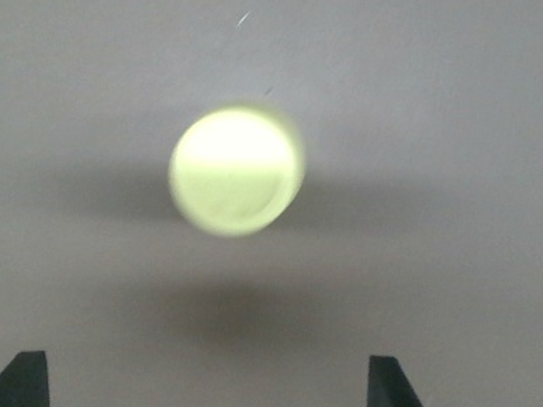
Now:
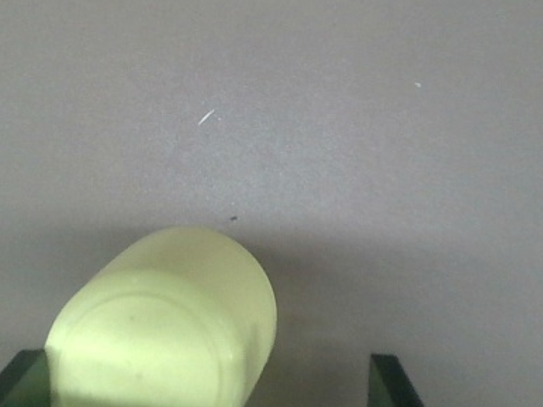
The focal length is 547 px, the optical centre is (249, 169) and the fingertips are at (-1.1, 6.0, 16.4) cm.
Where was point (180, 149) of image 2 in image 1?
[227, 45]
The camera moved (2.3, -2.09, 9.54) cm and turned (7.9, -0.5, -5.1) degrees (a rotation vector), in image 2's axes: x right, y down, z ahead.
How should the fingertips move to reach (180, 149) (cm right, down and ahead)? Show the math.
Match in image 1: (227, 45)
Lens distortion: small
Corrected for the turn = (227, 45) rotated by (-7.9, 0.5, 5.1) degrees = (240, 121)
Shift in x = 240 - 180 = 60 px
Pixels from centre = 240 - 249 = -9 px
Depth = (focal length · move right - pixels from centre · move ahead) / shift = (547 · 2.3 - (-9) · 9.54) / 60 = (1258.1 - (-85.86)) / 60 = 1343.96 / 60 = 22.4 cm
Right of the camera = (x - centre x) · depth / focal length = (180 - 249) · 22.4 / 547 = -2.8 cm
Down from the camera = (y - centre y) · depth / focal length = (149 - 169) · 22.4 / 547 = -0.8 cm
From the fingertips = (right, down, depth) - fingertips = (-2.8, -0.8, 22.4) - (-1.1, 6.0, 16.4) = (-1.7, -6.8, 6.0) cm
Is that point where the fingertips would close? no
